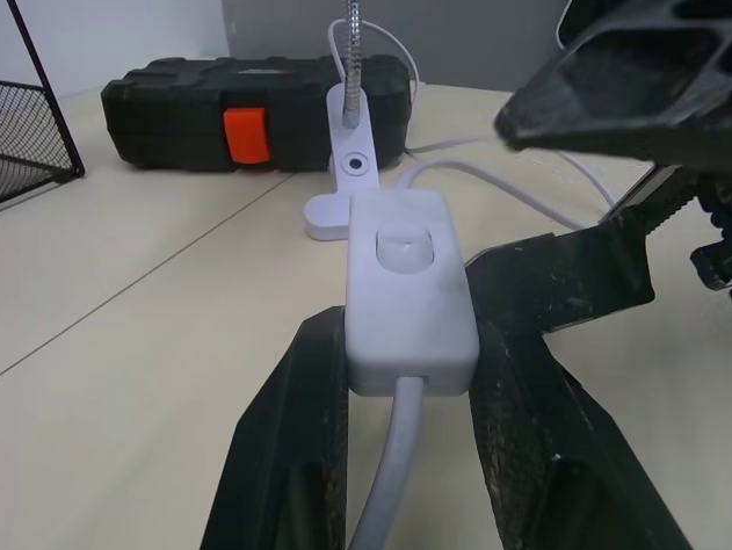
Tell me the distance from the viewpoint to pixel [261, 248].
[a] 182 mm [b] 288 mm [c] 115 mm [d] 73 mm
[b]
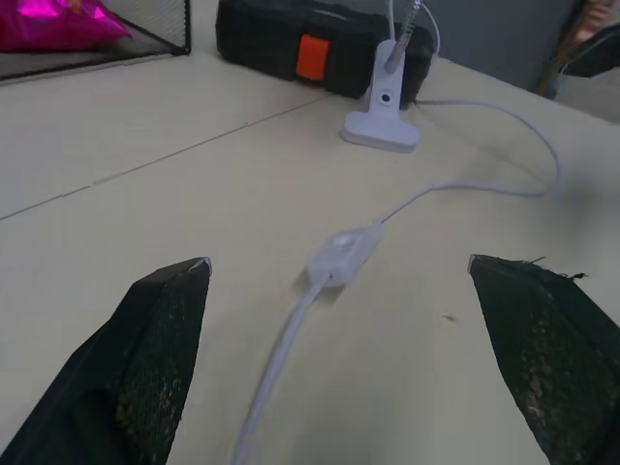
Tell me the distance from the viewpoint to the switch at [342, 257].
[a] 199 mm [b] 52 mm [c] 101 mm [d] 392 mm
[a]
